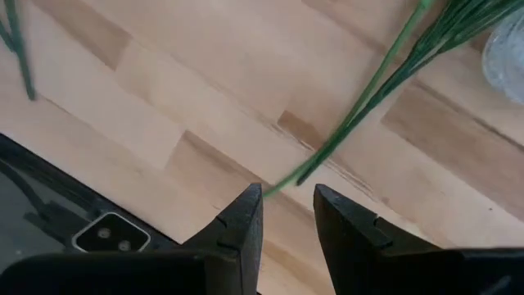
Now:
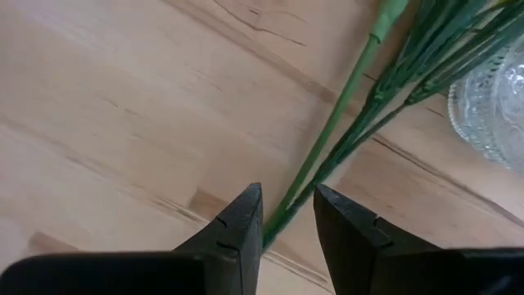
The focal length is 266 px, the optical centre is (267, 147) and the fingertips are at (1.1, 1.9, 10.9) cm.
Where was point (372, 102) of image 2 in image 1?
[414, 51]
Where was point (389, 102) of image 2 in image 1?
[427, 53]
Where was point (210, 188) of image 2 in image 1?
[293, 111]
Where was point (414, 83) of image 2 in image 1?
[448, 37]
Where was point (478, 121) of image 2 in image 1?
[504, 75]
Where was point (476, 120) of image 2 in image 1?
[503, 74]
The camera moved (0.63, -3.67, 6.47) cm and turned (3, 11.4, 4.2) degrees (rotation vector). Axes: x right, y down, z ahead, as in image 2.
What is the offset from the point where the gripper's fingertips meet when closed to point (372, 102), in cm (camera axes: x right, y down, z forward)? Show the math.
Same point in image 1: (414, 51)
Lens distortion: small
Corrected for the turn = (414, 51) rotated by (-3, -11.4, -4.2) degrees = (343, 66)
Disparity in y = 66 - 102 = -36 px
Pixels from centre = 66 - 147 = -81 px
Depth = (focal length * move down - pixels from centre * move ahead) / disparity = (266 * (-3.67) - (-81) * 6.47) / (-36) = (-976.22 - (-524.07)) / (-36) = -452.15 / (-36) = 12.6 cm
Right of the camera = (x - centre x) * depth / focal length = (372 - 267) * 12.6 / 266 = 5.0 cm
Down from the camera = (y - centre y) * depth / focal length = (102 - 147) * 12.6 / 266 = -2.1 cm
Offset = (right, down, depth) - fingertips = (5.0, -2.1, 12.6) - (1.1, 1.9, 10.9) = (3.9, -4.0, 1.7) cm
Between the fingers? no
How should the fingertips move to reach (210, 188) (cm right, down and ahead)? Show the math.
Same point in image 1: (293, 111)
Lens distortion: small
Corrected for the turn = (293, 111) rotated by (-3, -11.4, -4.2) degrees = (238, 125)
Disparity in y = 125 - 188 = -63 px
Pixels from centre = 125 - 147 = -22 px
Depth = (focal length * move down - pixels from centre * move ahead) / disparity = (266 * (-3.67) - (-22) * 6.47) / (-63) = (-976.22 - (-142.34)) / (-63) = -833.88 / (-63) = 13.2 cm
Right of the camera = (x - centre x) * depth / focal length = (210 - 267) * 13.2 / 266 = -2.8 cm
Down from the camera = (y - centre y) * depth / focal length = (188 - 147) * 13.2 / 266 = 2.0 cm
Offset = (right, down, depth) - fingertips = (-2.8, 2.0, 13.2) - (1.1, 1.9, 10.9) = (-3.9, 0.1, 2.3) cm
Between the fingers? no
